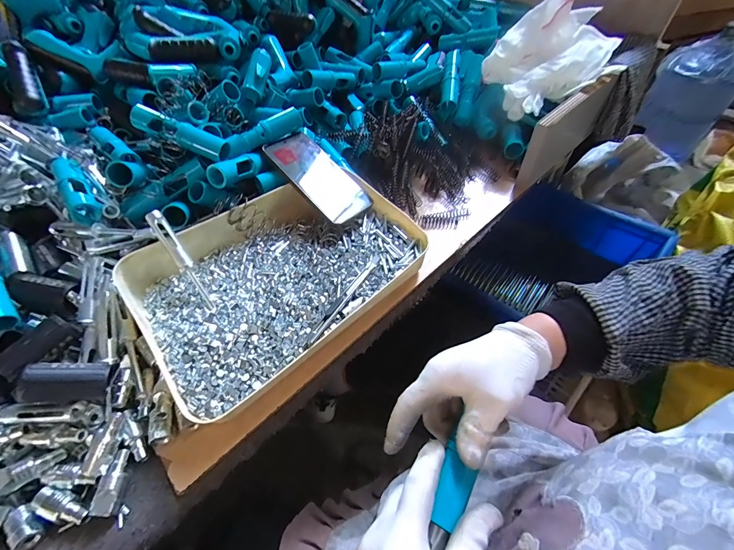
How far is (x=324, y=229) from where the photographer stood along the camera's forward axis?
1.540ft

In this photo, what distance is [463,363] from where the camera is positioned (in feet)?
0.890

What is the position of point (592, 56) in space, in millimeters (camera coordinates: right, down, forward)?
(358, -346, 517)

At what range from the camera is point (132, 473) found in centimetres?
30.9

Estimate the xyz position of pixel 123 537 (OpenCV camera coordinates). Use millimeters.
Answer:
(-212, 228, 284)

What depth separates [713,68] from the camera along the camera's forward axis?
120.4 cm

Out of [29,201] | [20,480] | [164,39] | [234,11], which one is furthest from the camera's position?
[234,11]

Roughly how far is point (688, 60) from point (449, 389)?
171.9cm

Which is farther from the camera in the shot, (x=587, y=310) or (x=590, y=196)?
(x=590, y=196)

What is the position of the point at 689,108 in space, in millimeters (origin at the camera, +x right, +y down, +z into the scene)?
(1318, -679, 1330)

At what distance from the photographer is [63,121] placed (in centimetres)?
51.6

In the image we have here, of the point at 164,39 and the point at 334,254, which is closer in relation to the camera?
the point at 334,254

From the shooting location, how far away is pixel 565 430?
452 millimetres

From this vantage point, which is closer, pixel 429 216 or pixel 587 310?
pixel 587 310

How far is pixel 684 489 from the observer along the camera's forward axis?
0.627 ft

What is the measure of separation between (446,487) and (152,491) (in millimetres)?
268

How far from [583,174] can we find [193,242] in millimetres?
847

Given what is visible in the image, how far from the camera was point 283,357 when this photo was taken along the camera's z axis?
0.326 metres

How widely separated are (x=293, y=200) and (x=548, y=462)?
0.477 m

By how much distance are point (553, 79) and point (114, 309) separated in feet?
2.264

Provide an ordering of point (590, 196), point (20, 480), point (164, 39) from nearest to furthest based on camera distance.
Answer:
point (20, 480), point (164, 39), point (590, 196)

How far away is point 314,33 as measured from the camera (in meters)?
0.654

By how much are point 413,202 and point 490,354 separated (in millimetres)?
305
